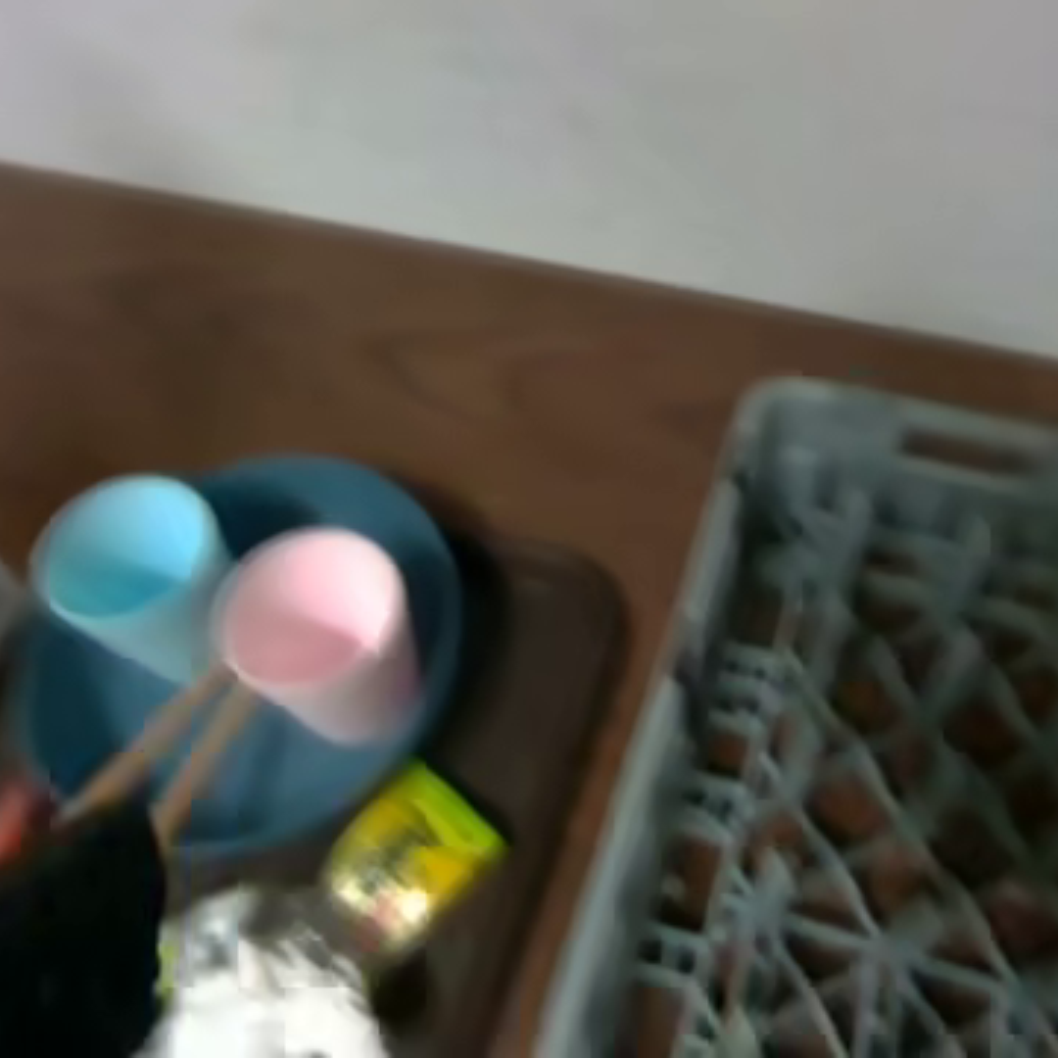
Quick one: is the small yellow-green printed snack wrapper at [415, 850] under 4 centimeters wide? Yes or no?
no

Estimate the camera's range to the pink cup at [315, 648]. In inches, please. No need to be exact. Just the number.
17

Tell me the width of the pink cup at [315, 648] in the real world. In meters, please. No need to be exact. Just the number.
0.08

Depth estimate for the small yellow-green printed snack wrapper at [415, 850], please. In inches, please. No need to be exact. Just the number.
16

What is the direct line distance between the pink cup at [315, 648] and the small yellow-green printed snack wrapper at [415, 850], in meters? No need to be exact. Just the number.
0.10

